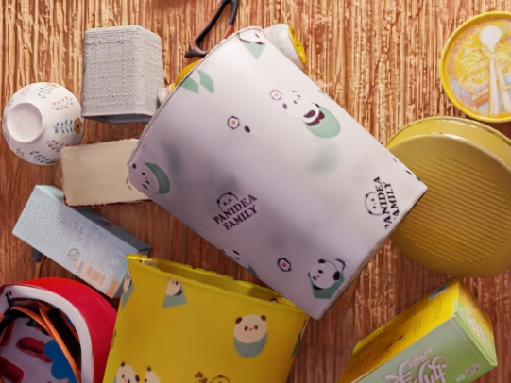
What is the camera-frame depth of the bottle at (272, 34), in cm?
108.2
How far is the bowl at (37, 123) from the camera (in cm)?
116.2
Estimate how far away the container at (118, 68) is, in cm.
111.3
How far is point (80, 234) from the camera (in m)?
1.123
